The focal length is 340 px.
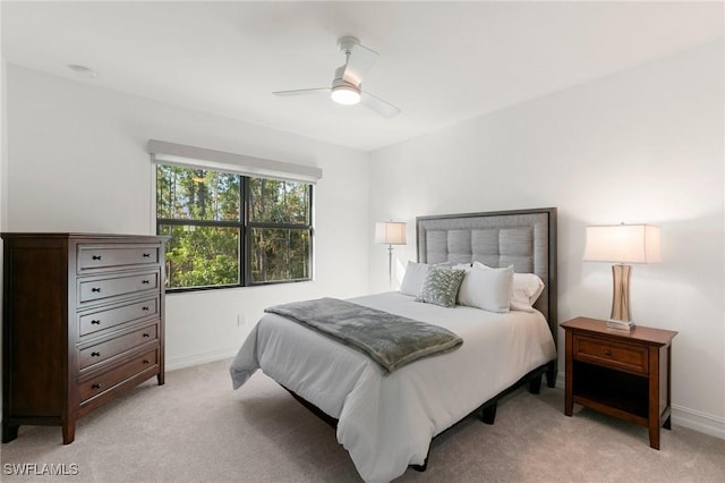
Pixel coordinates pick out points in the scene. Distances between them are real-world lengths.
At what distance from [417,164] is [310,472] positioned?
346cm

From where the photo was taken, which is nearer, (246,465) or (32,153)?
(246,465)

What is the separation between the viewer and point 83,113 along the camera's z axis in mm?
2854

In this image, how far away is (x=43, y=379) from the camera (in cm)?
214

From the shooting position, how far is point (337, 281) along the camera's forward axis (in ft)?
15.3

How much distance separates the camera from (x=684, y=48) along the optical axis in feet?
7.67

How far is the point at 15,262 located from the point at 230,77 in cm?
195

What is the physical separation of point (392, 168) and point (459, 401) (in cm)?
333

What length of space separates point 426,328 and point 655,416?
1.50m

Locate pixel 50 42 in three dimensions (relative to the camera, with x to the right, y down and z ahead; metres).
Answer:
(-2.08, -1.33, 2.27)

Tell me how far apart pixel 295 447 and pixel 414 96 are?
2927mm

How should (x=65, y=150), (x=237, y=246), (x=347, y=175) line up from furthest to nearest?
(x=347, y=175) → (x=237, y=246) → (x=65, y=150)

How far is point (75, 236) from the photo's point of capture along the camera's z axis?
2148 millimetres

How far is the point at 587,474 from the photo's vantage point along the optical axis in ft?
6.03

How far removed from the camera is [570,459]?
196 centimetres

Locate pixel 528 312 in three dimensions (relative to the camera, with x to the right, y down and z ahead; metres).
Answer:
(1.36, 0.58, 2.78)

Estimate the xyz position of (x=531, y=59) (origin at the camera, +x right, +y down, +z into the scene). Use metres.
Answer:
(1.22, -1.31, 2.46)

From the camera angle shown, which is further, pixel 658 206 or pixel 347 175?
pixel 347 175

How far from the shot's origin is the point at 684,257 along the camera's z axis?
2.37 m

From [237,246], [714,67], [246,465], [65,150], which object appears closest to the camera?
[246,465]

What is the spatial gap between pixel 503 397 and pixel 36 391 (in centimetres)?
310

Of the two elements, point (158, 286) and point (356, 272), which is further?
point (356, 272)

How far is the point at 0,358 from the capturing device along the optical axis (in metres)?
2.26
